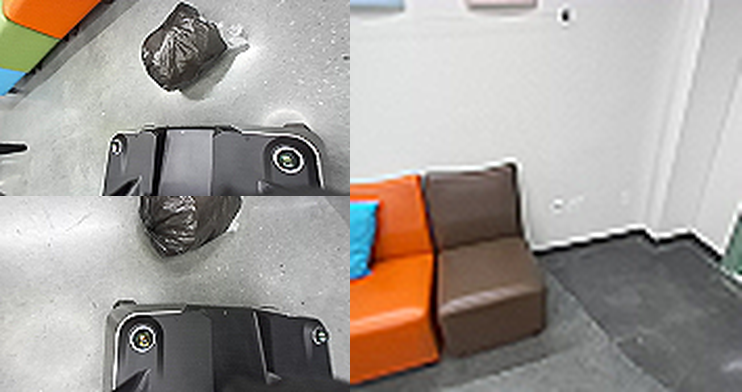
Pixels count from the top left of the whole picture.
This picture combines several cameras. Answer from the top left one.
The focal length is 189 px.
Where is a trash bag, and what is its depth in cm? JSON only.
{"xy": [182, 53], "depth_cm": 71.3}
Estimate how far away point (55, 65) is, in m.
1.66
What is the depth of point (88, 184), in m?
1.19
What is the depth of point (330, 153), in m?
0.59
